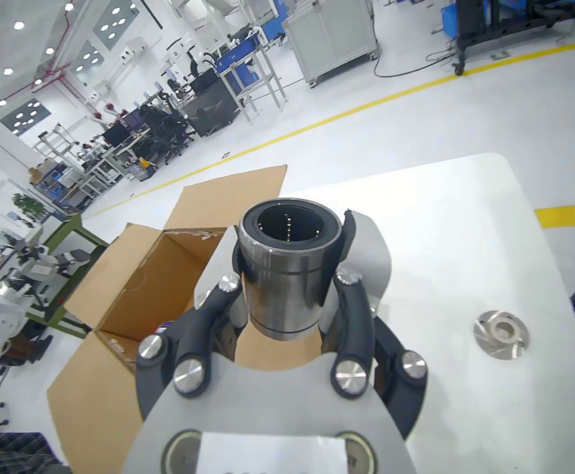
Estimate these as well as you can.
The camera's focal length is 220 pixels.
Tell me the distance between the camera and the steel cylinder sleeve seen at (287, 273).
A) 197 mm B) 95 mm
B
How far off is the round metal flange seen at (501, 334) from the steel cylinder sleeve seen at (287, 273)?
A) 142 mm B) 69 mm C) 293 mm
C
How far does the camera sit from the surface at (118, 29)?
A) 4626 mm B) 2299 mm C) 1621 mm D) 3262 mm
A
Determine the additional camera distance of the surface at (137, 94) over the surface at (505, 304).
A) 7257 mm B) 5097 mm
B
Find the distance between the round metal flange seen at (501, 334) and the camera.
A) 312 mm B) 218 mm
B
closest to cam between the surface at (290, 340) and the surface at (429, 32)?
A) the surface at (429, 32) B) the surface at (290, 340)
B
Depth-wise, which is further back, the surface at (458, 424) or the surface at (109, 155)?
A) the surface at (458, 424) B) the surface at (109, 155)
B
